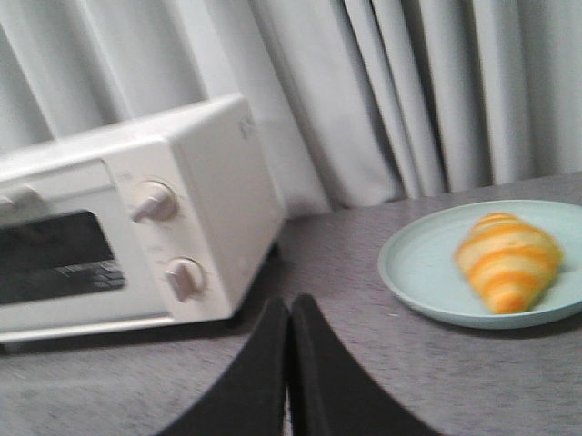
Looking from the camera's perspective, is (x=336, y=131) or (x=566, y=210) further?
(x=336, y=131)

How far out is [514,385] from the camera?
296mm

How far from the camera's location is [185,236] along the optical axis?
0.391 meters

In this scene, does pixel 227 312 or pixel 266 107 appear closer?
pixel 227 312

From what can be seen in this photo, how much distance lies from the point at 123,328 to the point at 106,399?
71mm

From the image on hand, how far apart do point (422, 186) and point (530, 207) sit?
171 millimetres

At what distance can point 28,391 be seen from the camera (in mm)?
439

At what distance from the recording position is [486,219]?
0.422 metres

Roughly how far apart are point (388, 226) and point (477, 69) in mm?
226

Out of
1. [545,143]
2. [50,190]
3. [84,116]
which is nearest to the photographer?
[50,190]

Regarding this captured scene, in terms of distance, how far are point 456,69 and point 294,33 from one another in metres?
0.214

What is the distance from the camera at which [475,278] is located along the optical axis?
370 millimetres

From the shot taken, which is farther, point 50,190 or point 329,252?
point 329,252

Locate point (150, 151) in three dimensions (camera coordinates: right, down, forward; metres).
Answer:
(-0.119, -0.048, 0.369)

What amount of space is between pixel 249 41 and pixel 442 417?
499 mm

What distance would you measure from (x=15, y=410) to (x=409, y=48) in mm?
579

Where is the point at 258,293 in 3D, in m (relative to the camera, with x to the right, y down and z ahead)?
(-0.040, 0.095, 0.498)

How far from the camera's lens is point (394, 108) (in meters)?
0.588

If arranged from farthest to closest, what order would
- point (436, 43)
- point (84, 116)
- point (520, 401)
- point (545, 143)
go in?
1. point (84, 116)
2. point (545, 143)
3. point (436, 43)
4. point (520, 401)

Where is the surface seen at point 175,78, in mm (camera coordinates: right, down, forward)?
(-177, -193, 664)

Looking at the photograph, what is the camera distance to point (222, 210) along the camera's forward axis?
424 millimetres

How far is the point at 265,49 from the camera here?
61.2 centimetres

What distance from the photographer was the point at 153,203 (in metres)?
0.371
